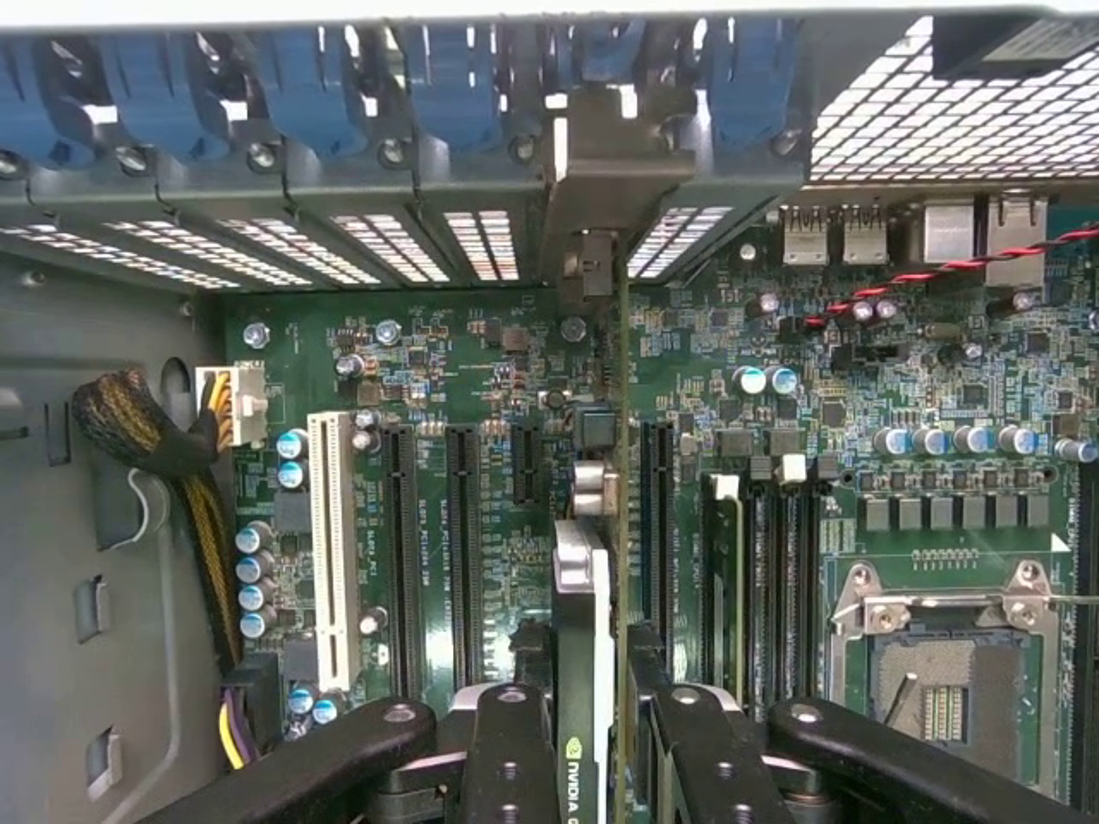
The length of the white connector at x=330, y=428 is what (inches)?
3.4 inches
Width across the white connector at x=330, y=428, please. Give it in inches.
0.5 inches
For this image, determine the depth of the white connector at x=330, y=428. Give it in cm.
20.2 centimetres
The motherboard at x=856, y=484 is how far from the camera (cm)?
21.8 centimetres
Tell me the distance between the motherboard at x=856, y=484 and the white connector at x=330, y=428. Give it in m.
0.167 metres
